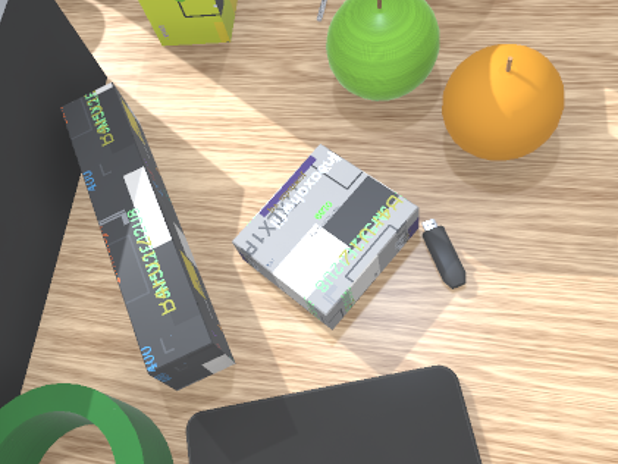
depth from camera for the phone located at (333, 460)
Measure in mm.
353

quick check: the spot at (488, 0) or the spot at (354, 207) closer to cam?
spot at (354, 207)

What is the depth value of the box located at (146, 243)? Measure in mm.
377

How far would I have to move to get from the box located at (146, 243) to the plug located at (444, 254) in a straight line? Measure in mm.
174

Is the gap between the camera and the plug located at (444, 254) smaller than 210 mm?
No.

does the spot at (452, 176) exceed 540 mm in distance from the camera
No.

depth from camera for the spot at (188, 366)
Measure in mm.
361

